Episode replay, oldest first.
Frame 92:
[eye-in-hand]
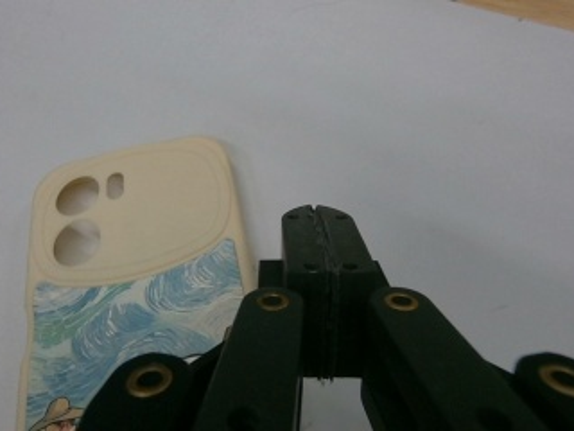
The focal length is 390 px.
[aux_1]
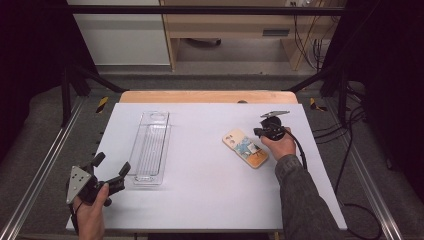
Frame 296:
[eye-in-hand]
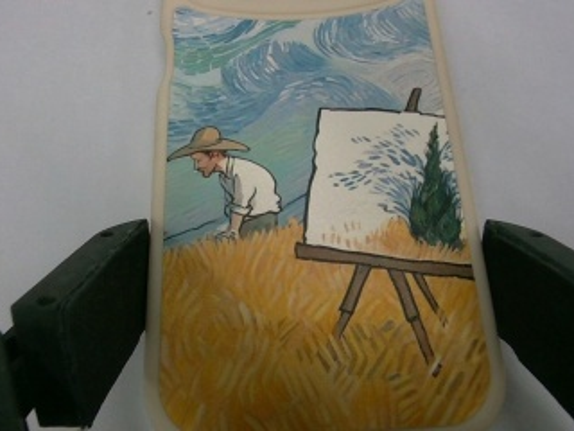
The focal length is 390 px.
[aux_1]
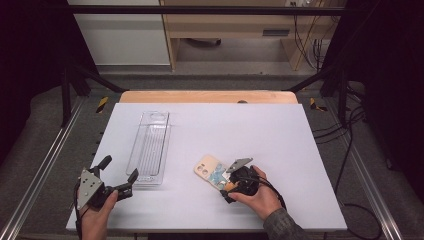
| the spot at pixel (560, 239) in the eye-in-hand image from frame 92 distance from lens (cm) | 15.1 |
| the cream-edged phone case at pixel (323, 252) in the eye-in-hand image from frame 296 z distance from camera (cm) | 8.2 |
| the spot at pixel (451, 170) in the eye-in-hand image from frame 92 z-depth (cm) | 16.7 |
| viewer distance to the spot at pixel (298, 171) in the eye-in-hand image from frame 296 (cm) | 8.8 |
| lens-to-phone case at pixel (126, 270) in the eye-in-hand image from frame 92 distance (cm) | 14.2 |
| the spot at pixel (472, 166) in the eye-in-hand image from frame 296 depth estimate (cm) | 11.2 |
